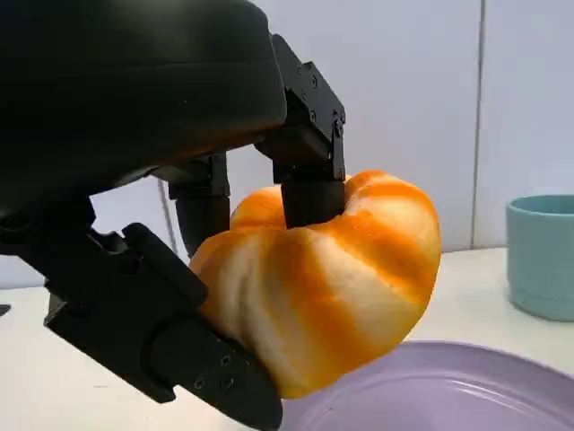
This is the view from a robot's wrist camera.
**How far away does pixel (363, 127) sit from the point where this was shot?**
The depth is 409 millimeters.

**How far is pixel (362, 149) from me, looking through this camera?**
Pixel (362, 149) sits about 418 millimeters away.

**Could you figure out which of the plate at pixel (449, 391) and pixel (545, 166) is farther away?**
Pixel (545, 166).

